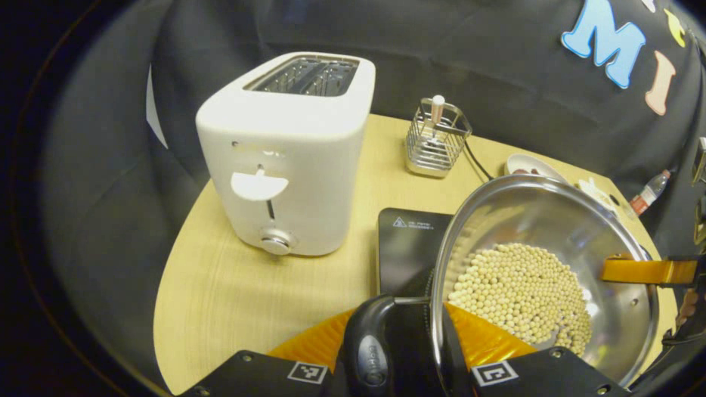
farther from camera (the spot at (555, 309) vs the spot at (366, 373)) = The spot at (555, 309)
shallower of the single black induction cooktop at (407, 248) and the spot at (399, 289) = The spot at (399, 289)
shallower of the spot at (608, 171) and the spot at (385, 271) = The spot at (385, 271)
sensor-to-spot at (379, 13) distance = 34.6 cm
